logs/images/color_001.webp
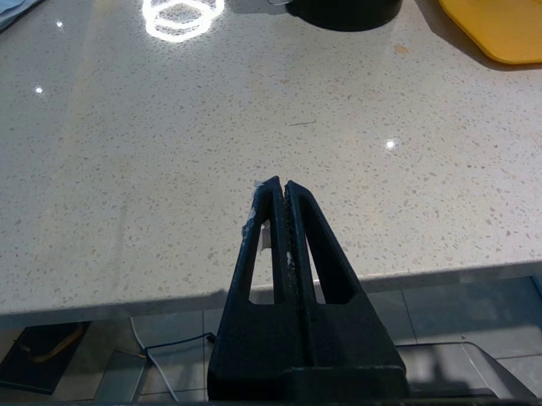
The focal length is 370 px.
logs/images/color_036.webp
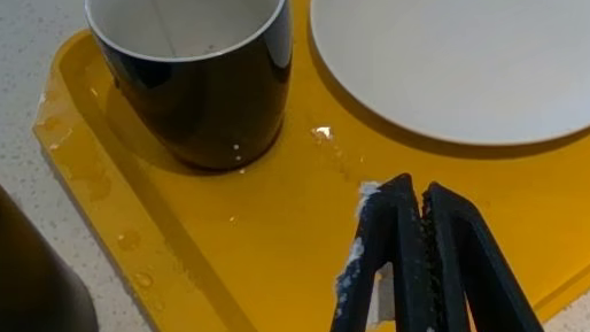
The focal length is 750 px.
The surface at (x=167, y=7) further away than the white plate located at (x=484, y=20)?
no
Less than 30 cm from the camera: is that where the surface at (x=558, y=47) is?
no
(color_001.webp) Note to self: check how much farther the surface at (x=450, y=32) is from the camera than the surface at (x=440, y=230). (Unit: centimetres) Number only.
13.4
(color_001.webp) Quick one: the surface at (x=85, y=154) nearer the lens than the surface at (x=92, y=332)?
yes
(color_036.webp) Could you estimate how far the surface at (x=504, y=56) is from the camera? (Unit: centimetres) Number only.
43.7
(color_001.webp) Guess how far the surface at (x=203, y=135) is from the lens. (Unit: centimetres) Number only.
33.1
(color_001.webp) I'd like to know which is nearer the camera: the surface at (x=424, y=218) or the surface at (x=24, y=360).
surface at (x=424, y=218)
